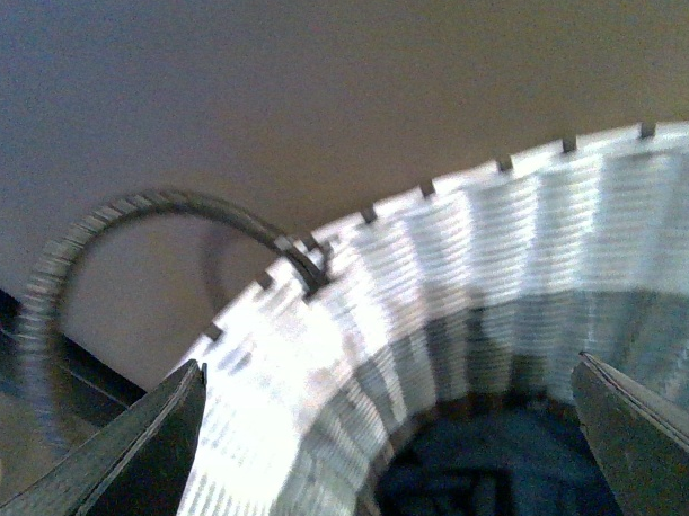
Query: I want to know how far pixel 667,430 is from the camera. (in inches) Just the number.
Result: 2.9
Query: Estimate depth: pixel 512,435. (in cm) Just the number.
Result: 37.3
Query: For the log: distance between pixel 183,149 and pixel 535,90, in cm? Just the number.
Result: 17.3
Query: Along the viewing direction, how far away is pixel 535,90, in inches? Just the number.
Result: 8.6
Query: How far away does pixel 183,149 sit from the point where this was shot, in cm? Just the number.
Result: 21.8
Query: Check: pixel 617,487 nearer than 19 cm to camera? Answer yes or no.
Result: yes
